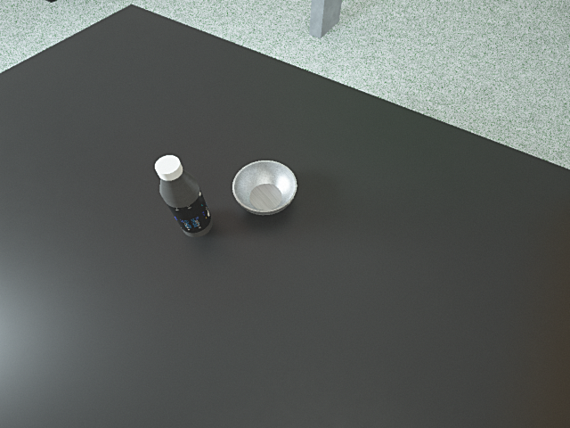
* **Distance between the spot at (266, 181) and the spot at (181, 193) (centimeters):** 17.9cm
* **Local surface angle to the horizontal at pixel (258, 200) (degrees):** 0 deg
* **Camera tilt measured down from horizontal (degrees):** 58 deg
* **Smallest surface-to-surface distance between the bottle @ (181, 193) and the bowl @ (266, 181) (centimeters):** 4.5cm
